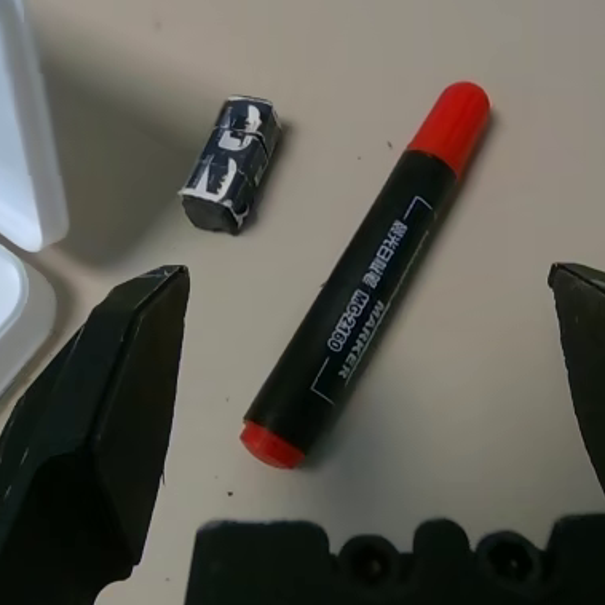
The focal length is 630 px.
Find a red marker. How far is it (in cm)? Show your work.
Pixel: (363, 275)
Edges: (342, 257), (401, 292)
Span in the image = sqrt((401 - 342)^2 + (292 - 257)^2) = 69 px
Actual span: about 1.9 cm
Depth = focal length * actual span / span in the image = 630 * 1.9 / 69 = 17.3 cm
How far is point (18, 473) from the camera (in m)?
0.071
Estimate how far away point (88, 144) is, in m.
0.221
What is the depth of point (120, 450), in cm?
8.4
